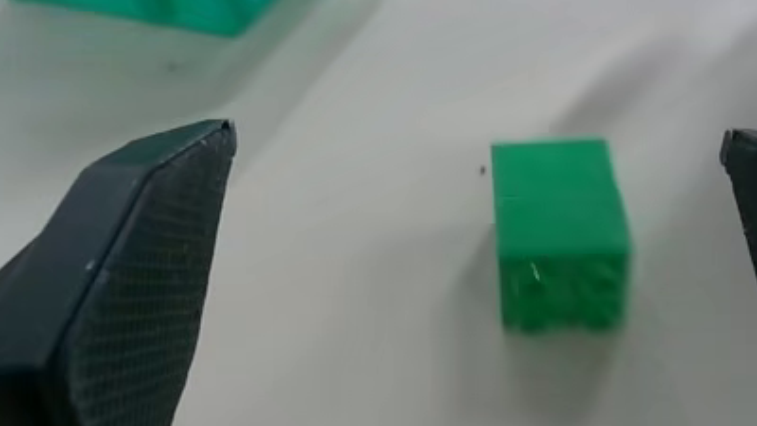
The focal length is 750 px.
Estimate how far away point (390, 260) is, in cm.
21.7
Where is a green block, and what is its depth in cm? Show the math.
Position in the image: (561, 211)
Endpoints: (556, 140), (569, 325)
Span in the image = √((569 − 556)² + (325 − 140)²) = 185 px
Real span ≈ 4.8 cm
Distance from the camera = focal length × real span ÷ span in the image = 750 × 4.8 ÷ 185 = 19.5 cm
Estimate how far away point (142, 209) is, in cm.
7.1
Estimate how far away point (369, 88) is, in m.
0.289
